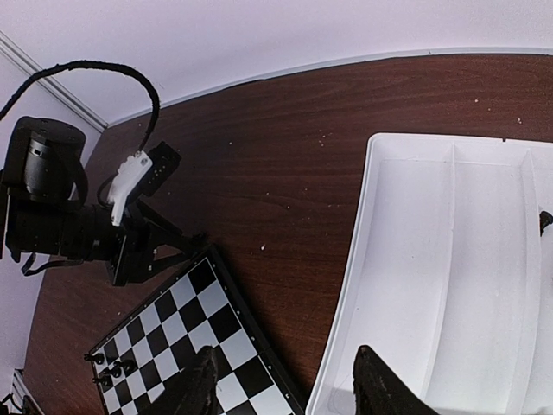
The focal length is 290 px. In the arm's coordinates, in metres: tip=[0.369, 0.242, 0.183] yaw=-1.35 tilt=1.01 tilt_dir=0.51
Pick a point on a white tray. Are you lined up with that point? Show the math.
White tray: at (448, 287)
Going straight down, the gripper lands at: (366, 357)
Error right in the image: about 0.080 m
Error up in the image: about 0.049 m
Image right, in the arm's axes = (cos(yaw), sin(yaw)) = (cos(-1.35), sin(-1.35)) = (0.219, -0.976)
Image up, in the arm's axes = (-sin(yaw), cos(yaw)) = (0.976, 0.219)
Move = error right * image right + error up * image up = 0.080 * (0.219, -0.976) + 0.049 * (0.976, 0.219) = (0.065, -0.067) m
New position = tip + move = (0.369, 0.242) + (0.065, -0.067) = (0.434, 0.175) m
Length of the move = sqrt(0.065^2 + (-0.067)^2) = 0.093 m
Lined up (within 0.02 m)? 0.093 >= 0.02, so no
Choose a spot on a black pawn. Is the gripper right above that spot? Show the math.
Black pawn: at (98, 358)
Going straight down, the gripper lands at: (366, 357)
Error right in the image: about -0.351 m
Error up in the image: about -0.021 m
Image right, in the arm's axes = (cos(yaw), sin(yaw)) = (cos(-1.35), sin(-1.35)) = (0.219, -0.976)
Image up, in the arm's axes = (-sin(yaw), cos(yaw)) = (0.976, 0.219)
Move = error right * image right + error up * image up = -0.351 * (0.219, -0.976) + (-0.021) * (0.976, 0.219) = (-0.097, 0.338) m
New position = tip + move = (0.369, 0.242) + (-0.097, 0.338) = (0.272, 0.580) m
Length of the move = sqrt((-0.097)^2 + 0.338^2) = 0.352 m
Lined up (within 0.02 m)? 0.352 >= 0.02, so no
